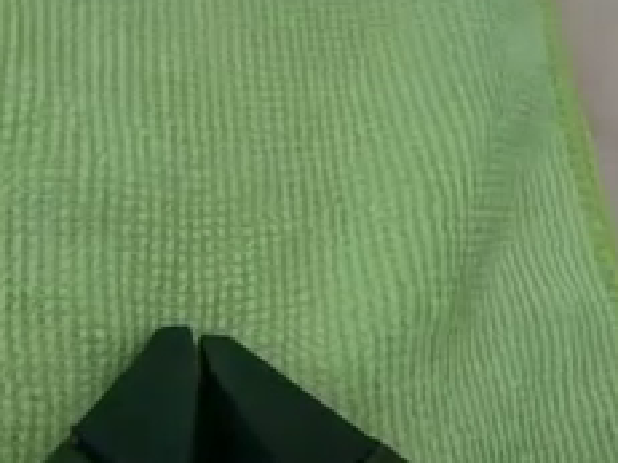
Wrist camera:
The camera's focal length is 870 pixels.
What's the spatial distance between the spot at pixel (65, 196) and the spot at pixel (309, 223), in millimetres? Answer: about 31 millimetres
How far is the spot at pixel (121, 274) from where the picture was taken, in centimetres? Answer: about 9.9 centimetres
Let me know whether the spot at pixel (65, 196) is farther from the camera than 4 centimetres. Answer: yes
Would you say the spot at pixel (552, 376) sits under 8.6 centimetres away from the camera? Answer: no
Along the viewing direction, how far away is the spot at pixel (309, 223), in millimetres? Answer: about 112 millimetres
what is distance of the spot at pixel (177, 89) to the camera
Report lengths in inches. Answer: about 4.3 inches
